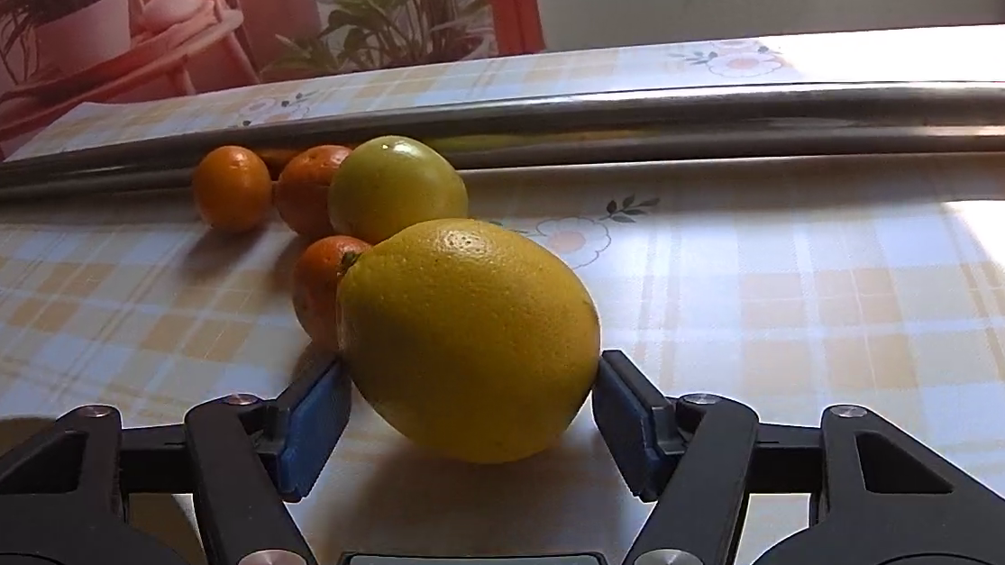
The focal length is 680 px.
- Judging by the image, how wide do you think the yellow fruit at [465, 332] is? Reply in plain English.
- roughly 0.054 m
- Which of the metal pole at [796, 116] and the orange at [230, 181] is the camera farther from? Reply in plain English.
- The orange, by depth.
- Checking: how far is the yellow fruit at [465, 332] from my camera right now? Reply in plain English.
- Approximately 0.124 m.
